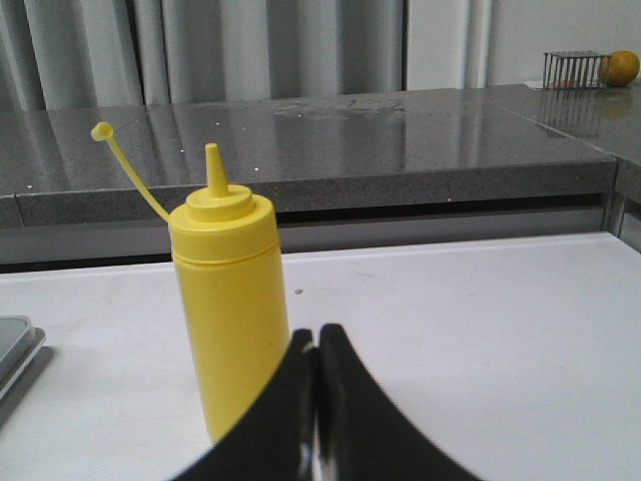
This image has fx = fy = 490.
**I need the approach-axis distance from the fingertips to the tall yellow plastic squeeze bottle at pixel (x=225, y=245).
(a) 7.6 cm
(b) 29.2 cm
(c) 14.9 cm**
(c) 14.9 cm

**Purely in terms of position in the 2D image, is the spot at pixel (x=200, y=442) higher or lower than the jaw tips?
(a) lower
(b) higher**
(a) lower

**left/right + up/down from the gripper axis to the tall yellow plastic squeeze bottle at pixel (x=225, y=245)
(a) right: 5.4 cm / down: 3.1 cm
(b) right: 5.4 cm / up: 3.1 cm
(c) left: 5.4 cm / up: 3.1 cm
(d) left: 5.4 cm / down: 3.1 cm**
(d) left: 5.4 cm / down: 3.1 cm

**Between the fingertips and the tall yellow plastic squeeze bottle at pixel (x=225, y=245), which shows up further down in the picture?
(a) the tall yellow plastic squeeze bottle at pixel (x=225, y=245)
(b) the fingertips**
(b) the fingertips

